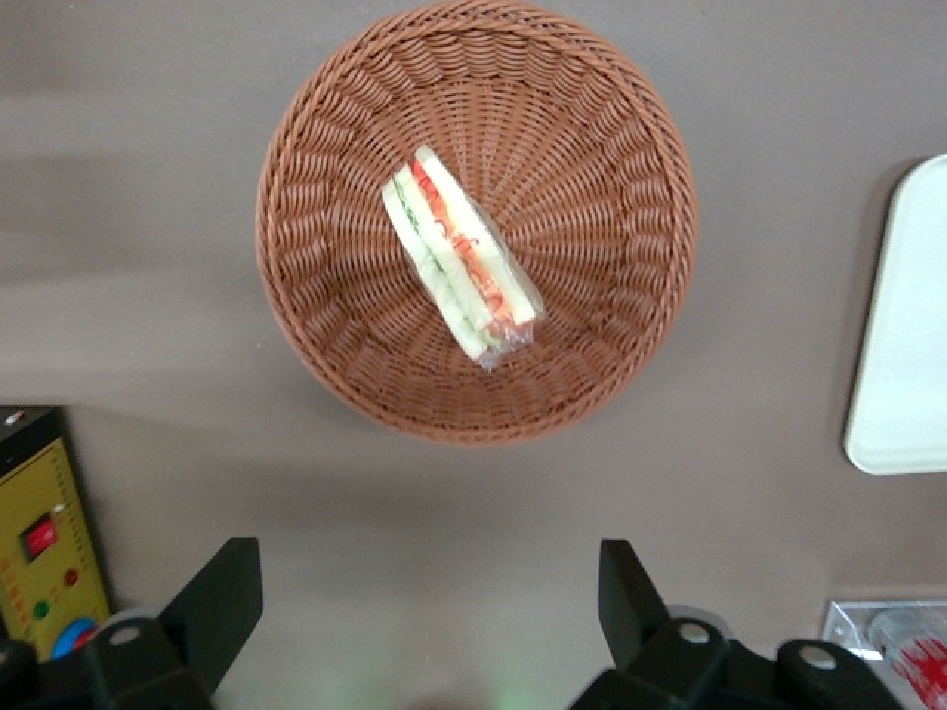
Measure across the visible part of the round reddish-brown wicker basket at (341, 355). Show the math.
Actual span ≈ 28.9 cm
Opposite edges: (256, 222), (696, 222)
Span in pixels = 696 − 256 = 440 px
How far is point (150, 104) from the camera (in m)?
0.400
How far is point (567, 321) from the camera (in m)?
0.445
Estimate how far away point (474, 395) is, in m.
0.452
